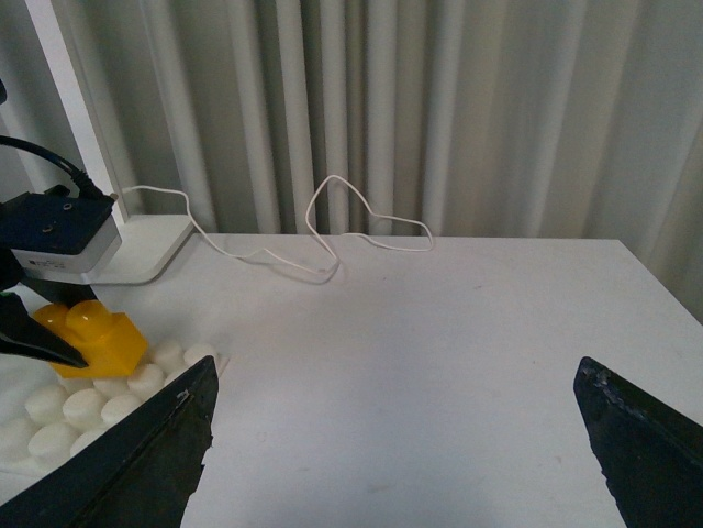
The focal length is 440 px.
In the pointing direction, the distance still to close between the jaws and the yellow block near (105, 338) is six inches.
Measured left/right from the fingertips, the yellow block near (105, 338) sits seven inches left.
